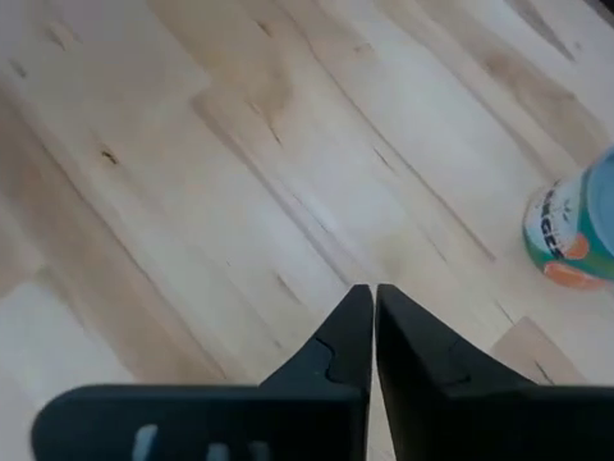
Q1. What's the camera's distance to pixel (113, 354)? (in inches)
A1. 8.7 in

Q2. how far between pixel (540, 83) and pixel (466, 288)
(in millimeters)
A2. 140 mm

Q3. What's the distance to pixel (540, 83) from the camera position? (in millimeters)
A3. 251 mm

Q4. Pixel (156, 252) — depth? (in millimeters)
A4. 233 mm

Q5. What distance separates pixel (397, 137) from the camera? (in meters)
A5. 0.245 m

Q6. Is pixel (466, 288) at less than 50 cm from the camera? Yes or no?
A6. yes

